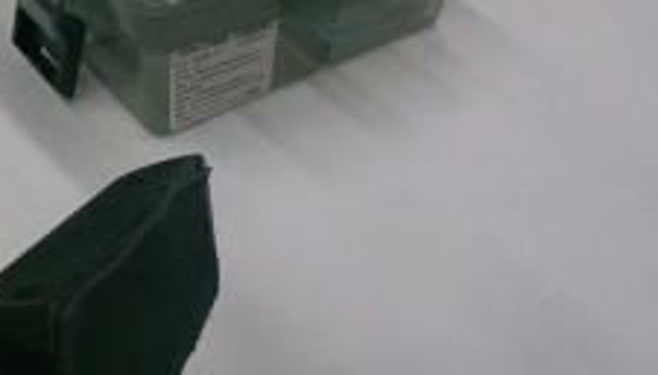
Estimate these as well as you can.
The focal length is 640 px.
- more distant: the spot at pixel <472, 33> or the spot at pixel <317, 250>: The spot at pixel <472, 33>
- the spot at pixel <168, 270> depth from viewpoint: 3 in
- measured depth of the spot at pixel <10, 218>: 7 in
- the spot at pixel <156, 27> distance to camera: 6 in
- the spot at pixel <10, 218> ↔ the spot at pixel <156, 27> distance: 2 in
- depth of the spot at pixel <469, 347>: 6 in
